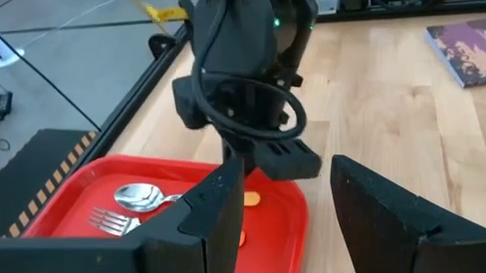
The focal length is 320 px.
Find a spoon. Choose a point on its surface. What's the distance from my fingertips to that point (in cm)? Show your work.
Where the fingertips would meet: pixel (288, 174), depth ≈ 11.0 cm
Spoon: pixel (139, 197), depth ≈ 43.3 cm
Ahead = object depth - fingertip depth = 43.3 - 11.0 = 32.3 cm
Right of the fingertips ≈ -17.0 cm
Down from the fingertips ≈ 8.9 cm
Distance = √(ahead² + right² + down²) = √(32.3² + (-17.0)² + 8.9²) = 37.6 cm
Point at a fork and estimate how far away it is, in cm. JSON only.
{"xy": [118, 224], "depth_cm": 42.8}
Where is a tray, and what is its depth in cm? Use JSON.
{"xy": [274, 220], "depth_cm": 38.3}
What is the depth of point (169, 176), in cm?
46.4
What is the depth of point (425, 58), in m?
0.534
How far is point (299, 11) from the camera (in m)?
0.272
